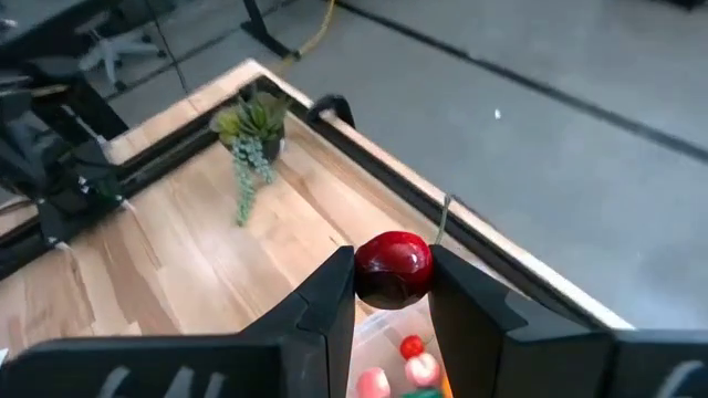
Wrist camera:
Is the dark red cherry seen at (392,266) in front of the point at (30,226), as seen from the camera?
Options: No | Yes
Yes
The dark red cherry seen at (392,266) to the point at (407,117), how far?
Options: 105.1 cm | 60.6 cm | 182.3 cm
182.3 cm
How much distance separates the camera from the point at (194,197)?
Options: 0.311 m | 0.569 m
0.569 m
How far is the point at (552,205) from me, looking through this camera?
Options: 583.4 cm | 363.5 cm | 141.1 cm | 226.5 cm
141.1 cm
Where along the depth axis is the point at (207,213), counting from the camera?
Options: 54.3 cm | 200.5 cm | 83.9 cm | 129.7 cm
54.3 cm
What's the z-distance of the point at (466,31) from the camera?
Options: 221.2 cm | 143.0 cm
221.2 cm
